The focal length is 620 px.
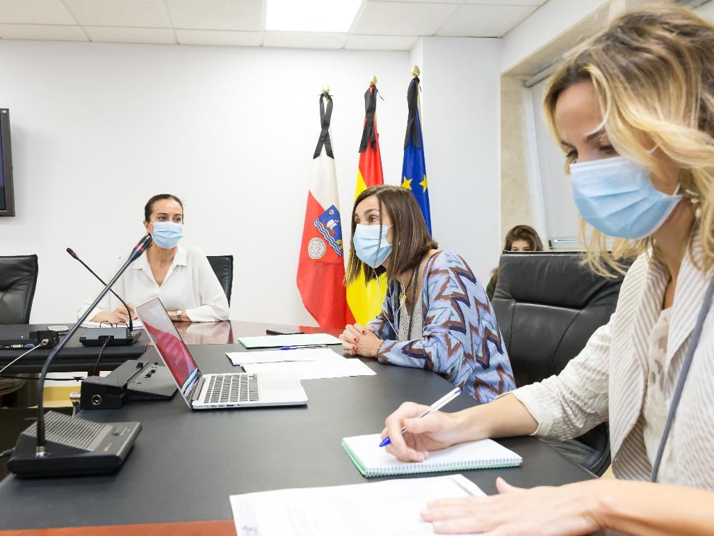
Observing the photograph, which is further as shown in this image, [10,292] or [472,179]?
[472,179]

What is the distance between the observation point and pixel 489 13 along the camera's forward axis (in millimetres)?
3745

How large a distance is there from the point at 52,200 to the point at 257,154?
4.57ft

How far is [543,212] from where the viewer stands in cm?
422

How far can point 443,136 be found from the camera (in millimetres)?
4137

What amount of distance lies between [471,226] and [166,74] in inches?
91.4

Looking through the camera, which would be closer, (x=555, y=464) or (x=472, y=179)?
(x=555, y=464)

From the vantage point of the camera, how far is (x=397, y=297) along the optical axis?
196 cm

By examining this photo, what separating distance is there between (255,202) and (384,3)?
157 cm

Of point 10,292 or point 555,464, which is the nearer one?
point 555,464

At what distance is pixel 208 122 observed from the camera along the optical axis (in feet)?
14.0

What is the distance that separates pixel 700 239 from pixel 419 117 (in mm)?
3492

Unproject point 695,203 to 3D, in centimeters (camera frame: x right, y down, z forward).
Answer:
(44, -8, 79)

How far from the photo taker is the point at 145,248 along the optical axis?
98cm

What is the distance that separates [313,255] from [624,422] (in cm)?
336

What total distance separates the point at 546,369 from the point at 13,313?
7.67ft

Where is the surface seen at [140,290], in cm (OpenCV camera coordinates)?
(-100, 11, 289)

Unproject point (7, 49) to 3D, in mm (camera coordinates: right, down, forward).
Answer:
(-2294, -1433, 4114)

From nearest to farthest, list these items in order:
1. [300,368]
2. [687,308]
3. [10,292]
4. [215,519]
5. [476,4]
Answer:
[215,519] < [687,308] < [300,368] < [10,292] < [476,4]

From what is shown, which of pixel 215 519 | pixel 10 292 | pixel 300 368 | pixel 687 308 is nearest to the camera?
pixel 215 519

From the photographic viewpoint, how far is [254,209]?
4329mm

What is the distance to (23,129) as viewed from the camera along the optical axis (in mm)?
4132

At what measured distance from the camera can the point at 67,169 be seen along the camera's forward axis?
4.18 m
